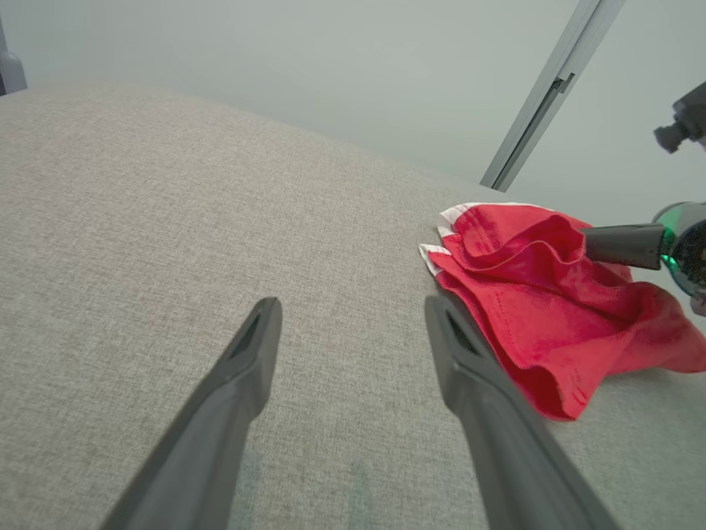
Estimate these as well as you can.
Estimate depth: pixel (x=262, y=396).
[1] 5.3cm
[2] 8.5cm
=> 2
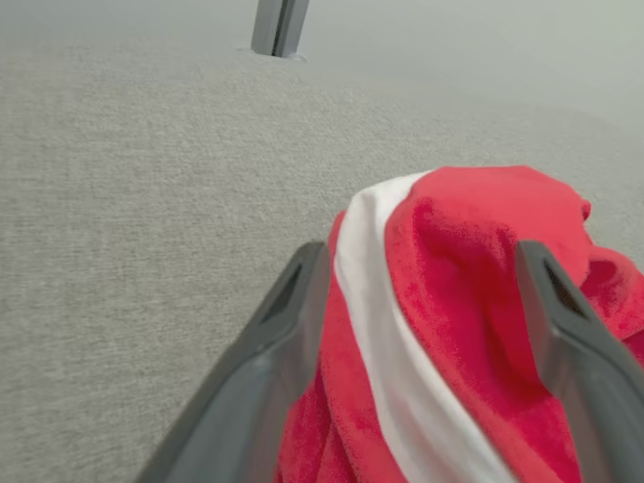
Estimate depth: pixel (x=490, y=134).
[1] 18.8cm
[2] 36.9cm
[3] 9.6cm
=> 2
